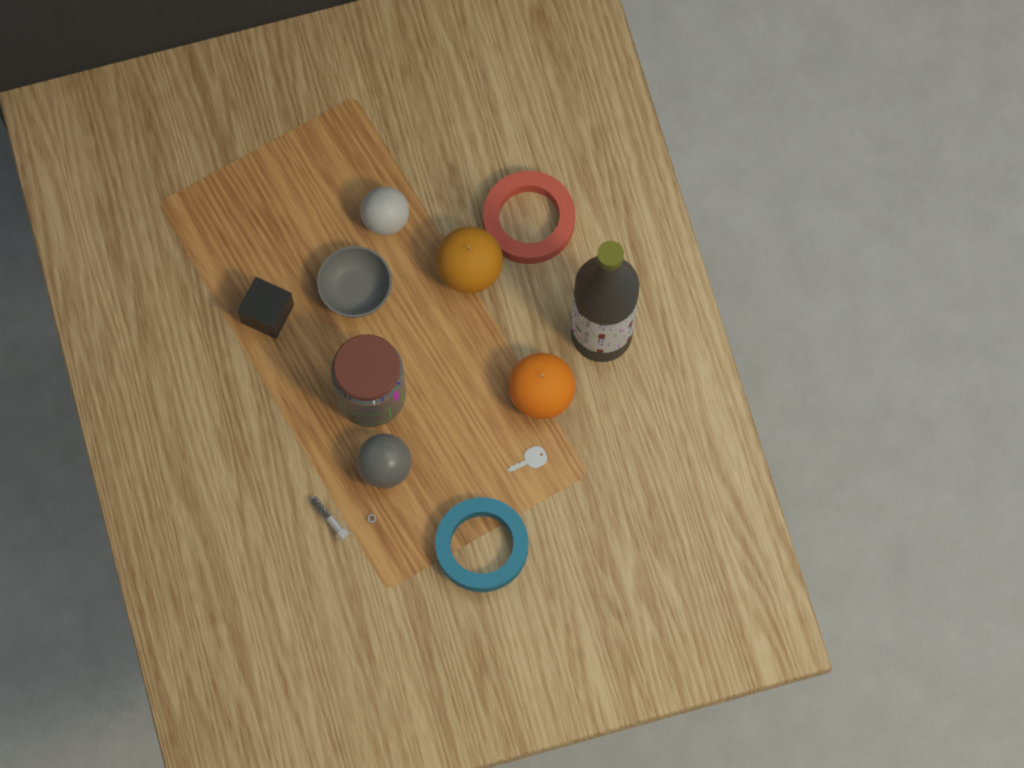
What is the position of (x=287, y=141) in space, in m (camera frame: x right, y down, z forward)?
(-0.282, -0.305, 3.585)

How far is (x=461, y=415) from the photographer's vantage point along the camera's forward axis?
3.485 meters

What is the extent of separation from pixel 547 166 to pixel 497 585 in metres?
0.546

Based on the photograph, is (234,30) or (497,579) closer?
(497,579)

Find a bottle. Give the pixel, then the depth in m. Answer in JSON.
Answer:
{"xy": [604, 304], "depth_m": 3.312}

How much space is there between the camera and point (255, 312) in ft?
11.383

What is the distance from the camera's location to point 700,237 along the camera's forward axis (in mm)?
4511

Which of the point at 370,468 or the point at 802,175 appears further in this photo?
the point at 802,175

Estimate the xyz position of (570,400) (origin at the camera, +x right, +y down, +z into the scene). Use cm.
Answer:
(7.1, 2.0, 344.5)

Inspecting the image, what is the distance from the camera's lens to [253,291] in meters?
3.477

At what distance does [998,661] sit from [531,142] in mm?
1253

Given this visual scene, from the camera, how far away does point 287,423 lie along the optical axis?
348.2 centimetres

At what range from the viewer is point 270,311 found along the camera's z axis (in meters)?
3.470

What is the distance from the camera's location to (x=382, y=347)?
3.381 metres

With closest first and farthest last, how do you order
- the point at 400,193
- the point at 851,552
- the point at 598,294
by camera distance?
the point at 598,294 → the point at 400,193 → the point at 851,552

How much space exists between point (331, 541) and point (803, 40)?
1544 millimetres

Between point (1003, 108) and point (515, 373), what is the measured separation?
4.740ft

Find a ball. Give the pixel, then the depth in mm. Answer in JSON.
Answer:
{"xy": [384, 210], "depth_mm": 3497}

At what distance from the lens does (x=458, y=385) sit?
3.496m
